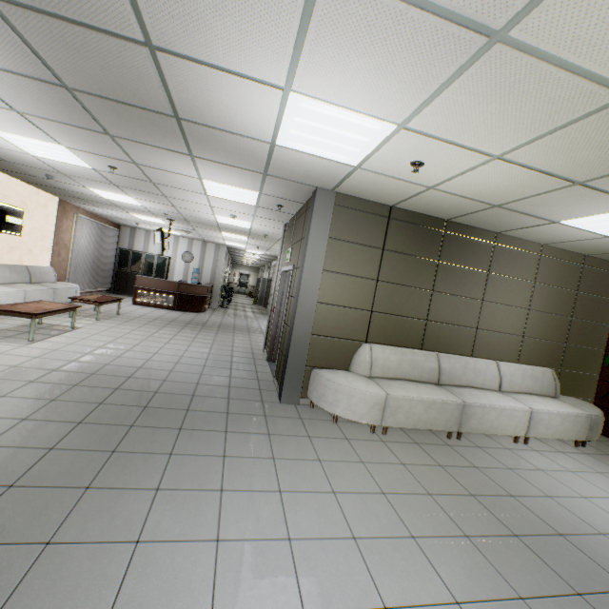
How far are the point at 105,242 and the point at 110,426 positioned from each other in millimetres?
12489

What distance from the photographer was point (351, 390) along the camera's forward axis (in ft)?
13.5

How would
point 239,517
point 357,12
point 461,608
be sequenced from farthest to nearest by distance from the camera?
point 239,517 > point 461,608 > point 357,12

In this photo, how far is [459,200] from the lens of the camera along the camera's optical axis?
4.05m

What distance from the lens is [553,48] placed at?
165cm

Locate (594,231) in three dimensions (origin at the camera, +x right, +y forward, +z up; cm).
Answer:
(414, 436, 104)

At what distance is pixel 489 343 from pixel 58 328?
28.8 ft

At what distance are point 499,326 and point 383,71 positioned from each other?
4.88m

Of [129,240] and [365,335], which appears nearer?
[365,335]

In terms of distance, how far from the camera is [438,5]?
60.0 inches

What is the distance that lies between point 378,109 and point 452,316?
379 centimetres

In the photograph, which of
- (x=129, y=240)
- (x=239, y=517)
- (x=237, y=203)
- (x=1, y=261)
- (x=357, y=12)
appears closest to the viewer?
(x=357, y=12)

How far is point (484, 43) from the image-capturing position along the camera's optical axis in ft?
5.54

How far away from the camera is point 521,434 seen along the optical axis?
4.63 m

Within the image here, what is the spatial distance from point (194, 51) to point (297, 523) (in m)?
3.54

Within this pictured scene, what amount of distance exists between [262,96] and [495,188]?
276 centimetres

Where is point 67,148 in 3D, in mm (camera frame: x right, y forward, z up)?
(-3713, 4762, 2433)

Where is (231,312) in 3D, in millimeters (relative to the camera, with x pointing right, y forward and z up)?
(-3646, 15250, -405)

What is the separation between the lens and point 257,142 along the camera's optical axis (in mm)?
3373

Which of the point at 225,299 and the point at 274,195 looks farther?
the point at 225,299

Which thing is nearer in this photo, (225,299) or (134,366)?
(134,366)

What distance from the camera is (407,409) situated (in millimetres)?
4148

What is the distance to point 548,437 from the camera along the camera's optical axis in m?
4.75
